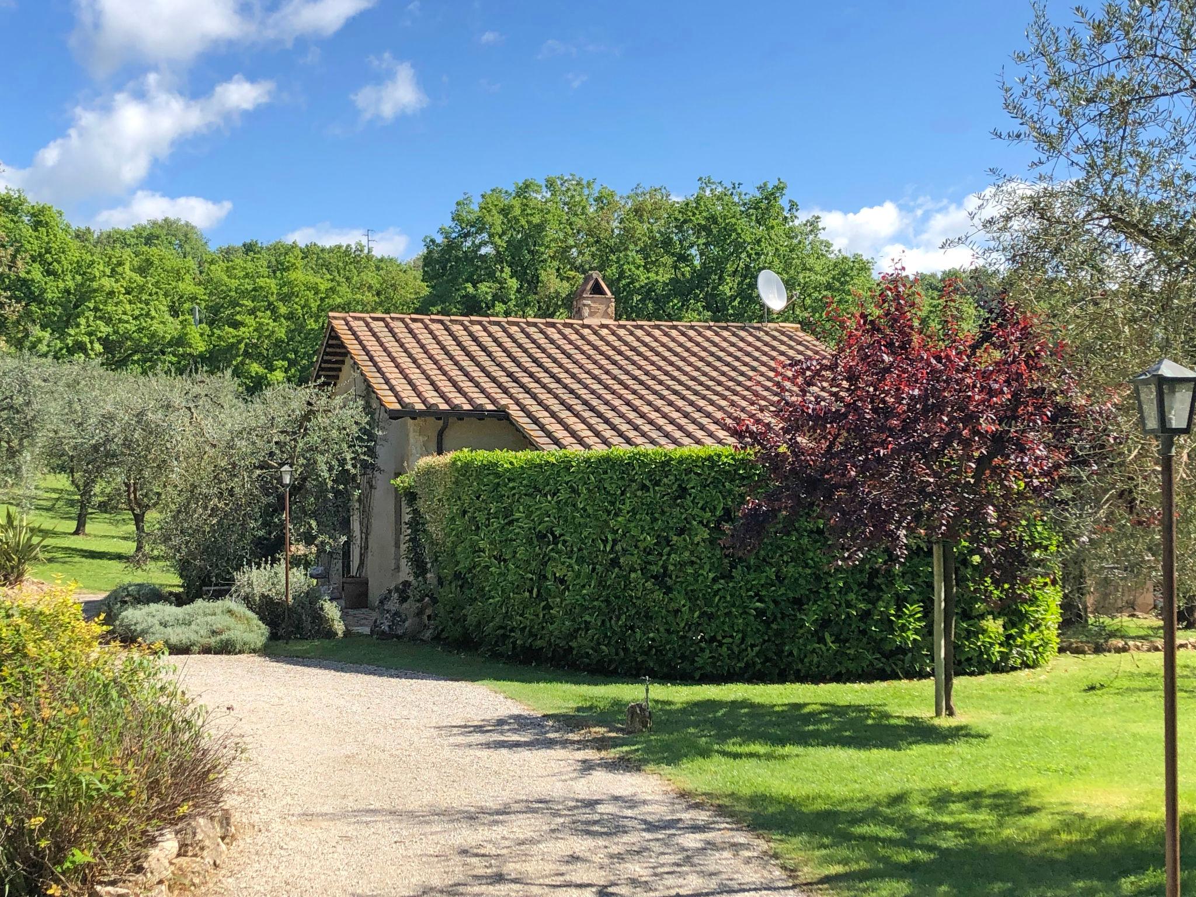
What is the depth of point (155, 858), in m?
5.746
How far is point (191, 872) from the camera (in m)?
5.926
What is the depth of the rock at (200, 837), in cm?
619.9
